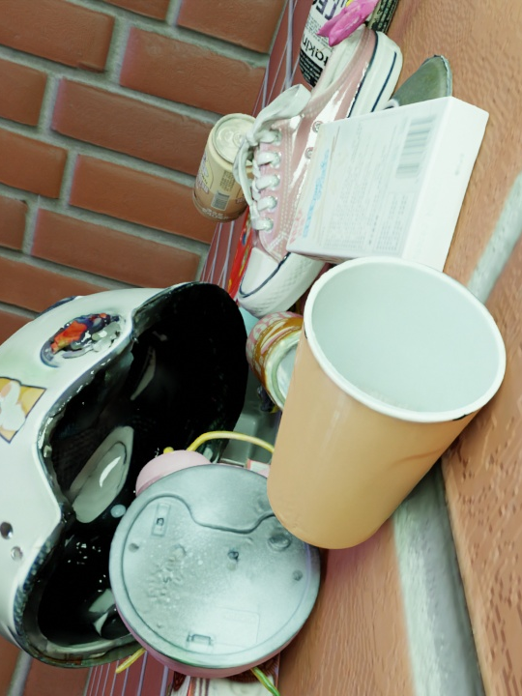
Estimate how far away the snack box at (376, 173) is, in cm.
50.1
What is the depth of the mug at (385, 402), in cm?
37.5
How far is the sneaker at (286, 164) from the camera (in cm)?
68.4
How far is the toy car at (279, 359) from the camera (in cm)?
74.2
